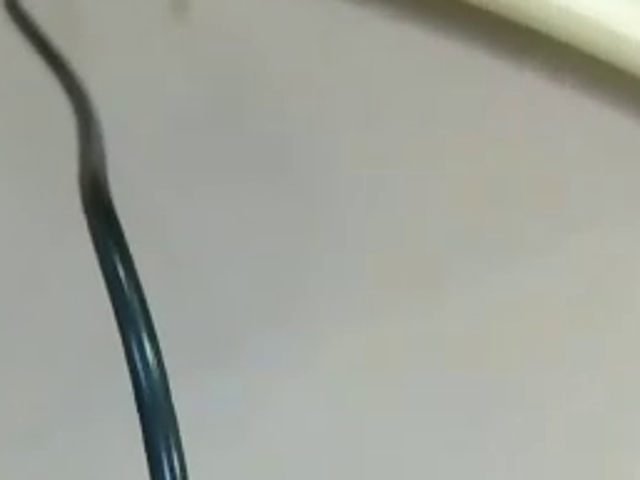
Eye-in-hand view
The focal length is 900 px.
Could you estimate how far the spot at (178, 302) is from the camera, in metres? 0.413
Could you estimate how far the spot at (362, 128) is from the camera, in metres? 0.455
Along the viewing direction, how far away is the spot at (51, 60), in metres? 0.442
Please report the distance between the lens and the spot at (320, 212). Report lengths in metres. 0.437
I want to know how far the spot at (230, 88) is from the camera. Report lengths in metres. 0.452
Is the camera more than 0.2 metres away from the spot at (317, 259)? (yes/no) Yes
